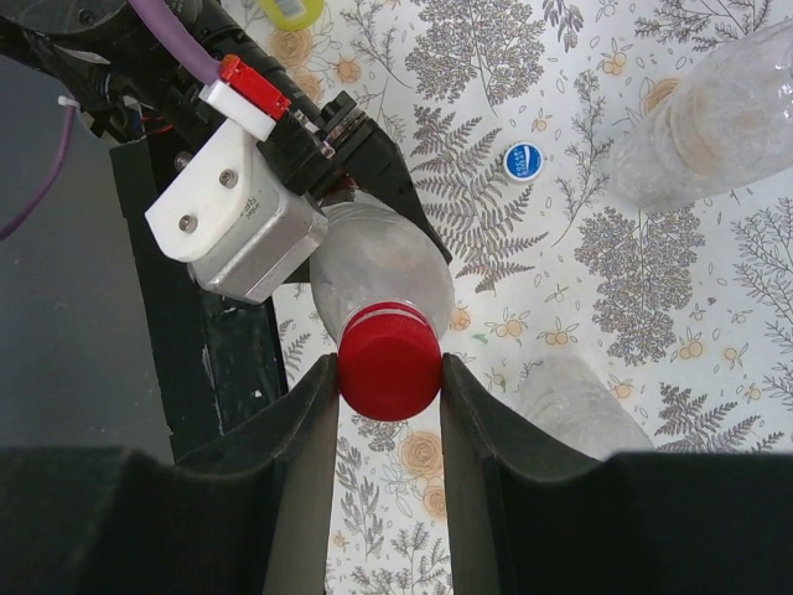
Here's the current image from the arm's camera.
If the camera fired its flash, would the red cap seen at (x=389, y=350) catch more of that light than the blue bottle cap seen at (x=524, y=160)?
yes

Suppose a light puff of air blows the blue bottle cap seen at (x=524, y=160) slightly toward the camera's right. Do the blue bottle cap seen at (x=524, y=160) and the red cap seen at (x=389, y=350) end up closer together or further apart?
further apart

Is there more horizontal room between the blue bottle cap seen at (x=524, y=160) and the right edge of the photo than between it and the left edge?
no

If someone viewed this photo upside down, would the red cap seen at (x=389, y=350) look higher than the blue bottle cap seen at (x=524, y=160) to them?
yes

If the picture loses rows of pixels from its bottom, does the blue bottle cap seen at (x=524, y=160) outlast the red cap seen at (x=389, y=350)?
yes

